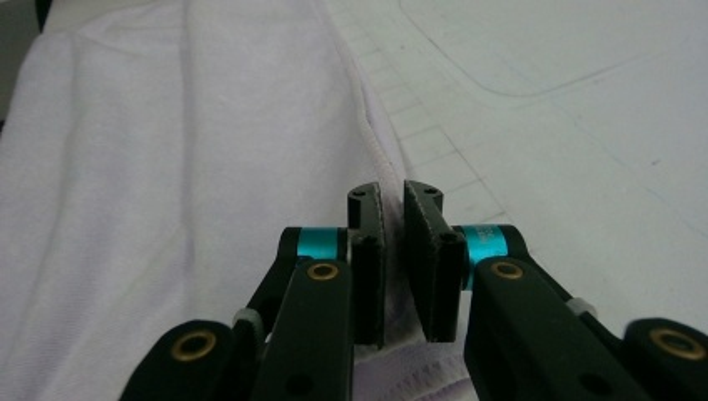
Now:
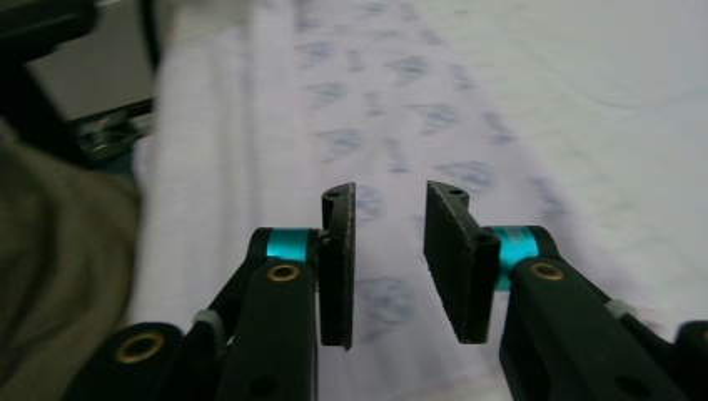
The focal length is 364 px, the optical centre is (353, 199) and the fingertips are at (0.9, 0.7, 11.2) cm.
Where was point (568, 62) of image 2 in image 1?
[466, 46]
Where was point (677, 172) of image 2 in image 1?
[559, 170]
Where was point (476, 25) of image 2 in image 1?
[377, 6]
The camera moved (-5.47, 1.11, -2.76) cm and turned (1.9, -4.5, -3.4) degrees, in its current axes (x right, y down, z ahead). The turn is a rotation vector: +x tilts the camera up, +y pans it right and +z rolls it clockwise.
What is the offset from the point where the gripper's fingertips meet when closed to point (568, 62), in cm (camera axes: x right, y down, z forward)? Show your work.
Same point in image 1: (466, 46)
Lens distortion: small
Without the rotation = (466, 46) rotated by (-1.9, 4.5, 3.4) degrees = (505, 64)
Shift in x = 505 − 568 = -63 px
Pixels from centre = 505 − 353 = 152 px
Depth = (focal length × move right − pixels from centre × move ahead) ÷ shift = (364 × (-5.47) − 152 × (-2.76)) ÷ (-63) = (-1991.08 − (-419.52)) ÷ (-63) = -1571.56 ÷ (-63) = 24.9 cm
Right of the camera ≈ 14.9 cm
Down from the camera ≈ -9.5 cm
From the fingertips = (right, down, depth) − fingertips = (14.9, -9.5, 24.9) − (0.9, 0.7, 11.2) = (14.0, -10.2, 13.7) cm
If I closed now, would that point be between the fingertips? no
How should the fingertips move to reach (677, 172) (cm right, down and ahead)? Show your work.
Same point in image 1: (559, 170)
Lens distortion: small
Without the rotation = (559, 170) rotated by (-1.9, 4.5, 3.4) degrees = (599, 195)
Shift in x = 599 − 677 = -78 px
Pixels from centre = 599 − 353 = 246 px
Depth = (focal length × move right − pixels from centre × move ahead) ÷ shift = (364 × (-5.47) − 246 × (-2.76)) ÷ (-78) = (-1991.08 − (-678.96)) ÷ (-78) = -1312.12 ÷ (-78) = 16.8 cm
Right of the camera ≈ 15.1 cm
Down from the camera ≈ -1.3 cm
From the fingertips = (right, down, depth) − fingertips = (15.1, -1.3, 16.8) − (0.9, 0.7, 11.2) = (14.2, -2.0, 5.6) cm
If I closed now, would that point be between the fingertips? no
